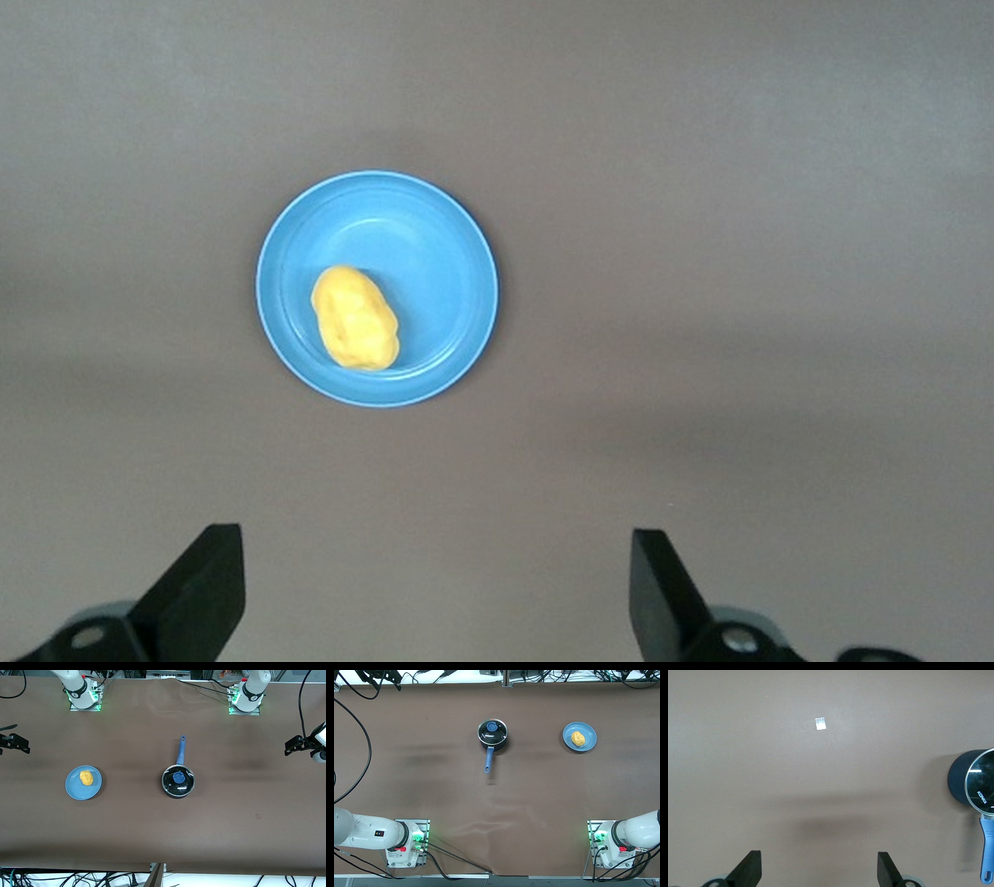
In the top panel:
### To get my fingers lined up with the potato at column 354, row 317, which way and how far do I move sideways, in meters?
left by 0.088

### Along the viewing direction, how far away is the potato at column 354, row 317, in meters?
0.514

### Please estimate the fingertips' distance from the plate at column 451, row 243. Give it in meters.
0.404

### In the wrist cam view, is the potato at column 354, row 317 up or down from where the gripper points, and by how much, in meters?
up by 0.008

